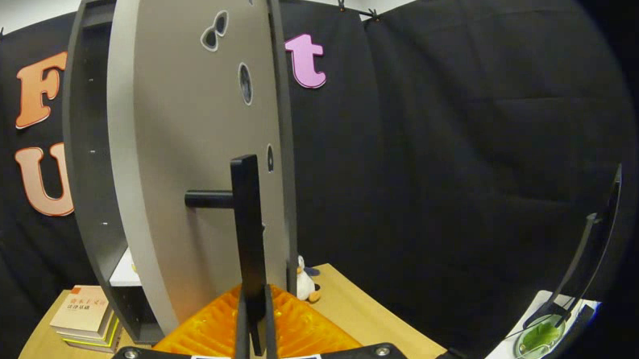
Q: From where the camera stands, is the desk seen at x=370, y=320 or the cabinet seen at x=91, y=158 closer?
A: The cabinet
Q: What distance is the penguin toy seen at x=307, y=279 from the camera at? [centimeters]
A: Approx. 73.1 cm
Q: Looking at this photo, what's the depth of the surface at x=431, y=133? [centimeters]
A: Approx. 101.8 cm
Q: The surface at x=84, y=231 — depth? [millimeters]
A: Approx. 284 mm
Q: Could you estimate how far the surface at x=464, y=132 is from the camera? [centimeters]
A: Approx. 88.9 cm
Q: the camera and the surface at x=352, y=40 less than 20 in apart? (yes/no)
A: No
